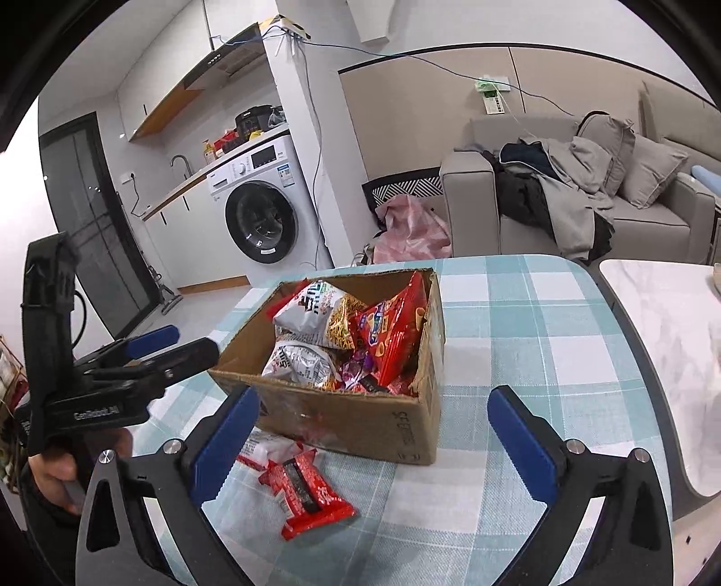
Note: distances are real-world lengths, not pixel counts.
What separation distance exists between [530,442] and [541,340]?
30.1 cm

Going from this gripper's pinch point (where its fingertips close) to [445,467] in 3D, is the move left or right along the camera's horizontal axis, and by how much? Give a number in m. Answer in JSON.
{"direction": "right", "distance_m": 0.068}

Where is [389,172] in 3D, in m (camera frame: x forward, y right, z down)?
(2.150, 0.141, -1.184)

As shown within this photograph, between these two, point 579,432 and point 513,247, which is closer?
point 579,432

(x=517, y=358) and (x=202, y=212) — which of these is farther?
(x=202, y=212)

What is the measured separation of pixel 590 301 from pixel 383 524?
42.1 centimetres

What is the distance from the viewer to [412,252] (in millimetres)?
1736

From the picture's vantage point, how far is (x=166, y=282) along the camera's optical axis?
2.520 meters

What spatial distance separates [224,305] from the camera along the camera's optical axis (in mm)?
2123

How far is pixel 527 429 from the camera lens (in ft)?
0.245

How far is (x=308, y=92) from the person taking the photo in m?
1.233

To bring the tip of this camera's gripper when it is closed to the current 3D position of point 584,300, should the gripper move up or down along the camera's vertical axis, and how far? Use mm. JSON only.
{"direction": "up", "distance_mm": 54}

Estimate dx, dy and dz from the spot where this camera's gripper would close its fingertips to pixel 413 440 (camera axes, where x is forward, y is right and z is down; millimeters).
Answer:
(70, 31, 64)

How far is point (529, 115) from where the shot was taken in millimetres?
1345

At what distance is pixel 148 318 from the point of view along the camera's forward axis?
228.8cm

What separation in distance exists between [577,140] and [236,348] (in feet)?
5.218

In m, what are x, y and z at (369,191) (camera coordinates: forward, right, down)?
(2.130, -0.027, -0.991)

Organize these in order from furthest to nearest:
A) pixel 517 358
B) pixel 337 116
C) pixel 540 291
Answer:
pixel 337 116, pixel 540 291, pixel 517 358

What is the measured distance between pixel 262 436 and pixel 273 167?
5.495ft

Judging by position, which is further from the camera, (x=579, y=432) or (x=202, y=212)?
(x=202, y=212)

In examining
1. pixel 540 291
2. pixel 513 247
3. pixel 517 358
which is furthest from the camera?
pixel 513 247

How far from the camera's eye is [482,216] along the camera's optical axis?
3.422 feet

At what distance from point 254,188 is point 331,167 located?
1.668ft

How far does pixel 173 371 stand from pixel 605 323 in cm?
50.6

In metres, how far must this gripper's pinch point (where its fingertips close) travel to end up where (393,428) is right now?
0.084

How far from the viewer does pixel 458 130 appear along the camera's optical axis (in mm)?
1754

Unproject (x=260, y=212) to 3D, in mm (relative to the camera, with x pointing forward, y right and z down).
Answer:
(1780, -805, -712)
